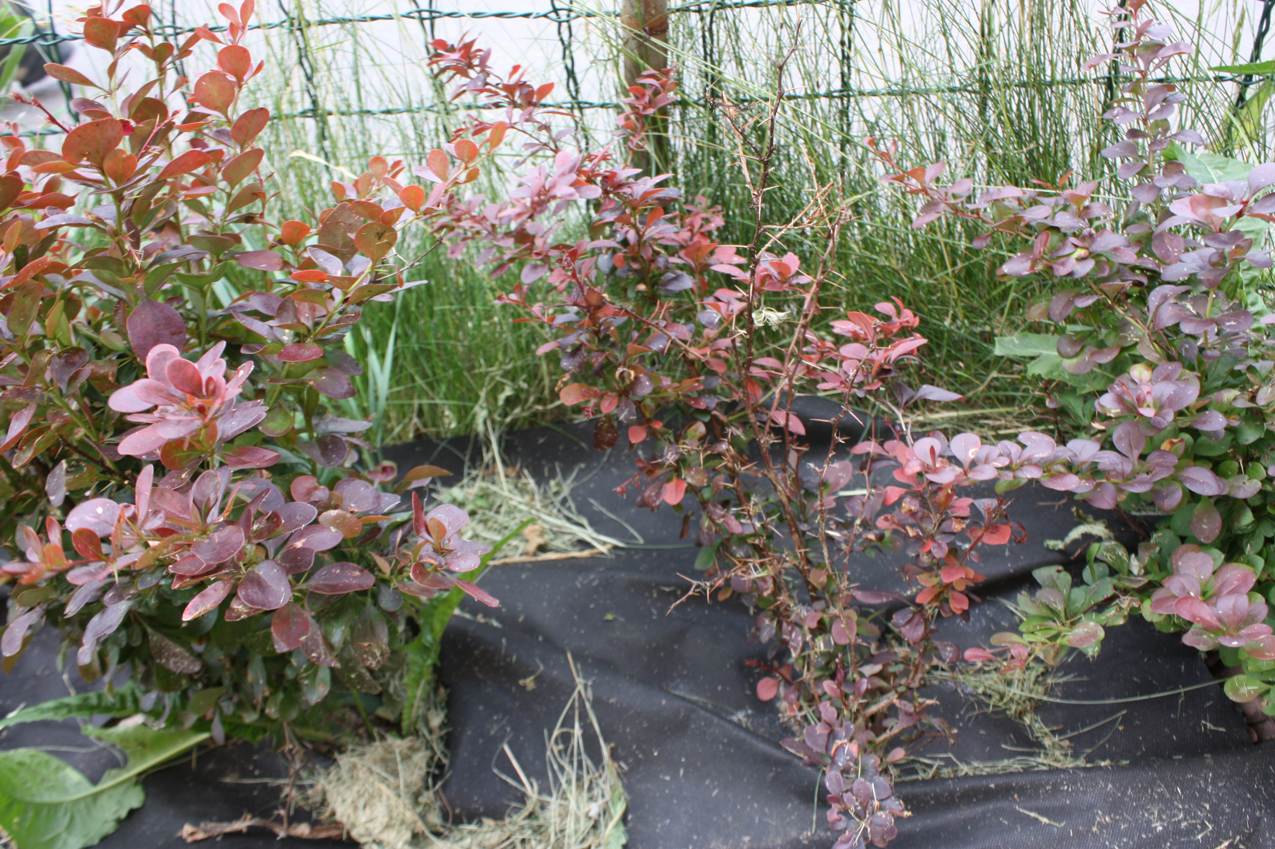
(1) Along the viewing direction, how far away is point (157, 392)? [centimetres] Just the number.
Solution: 23.1
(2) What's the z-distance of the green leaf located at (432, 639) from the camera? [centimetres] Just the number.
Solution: 37.1
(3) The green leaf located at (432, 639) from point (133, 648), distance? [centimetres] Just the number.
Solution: 10.6
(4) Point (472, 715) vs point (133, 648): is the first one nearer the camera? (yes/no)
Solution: No.
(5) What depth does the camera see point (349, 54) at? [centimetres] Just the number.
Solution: 54.1
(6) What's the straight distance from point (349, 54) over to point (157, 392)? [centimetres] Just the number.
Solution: 37.7
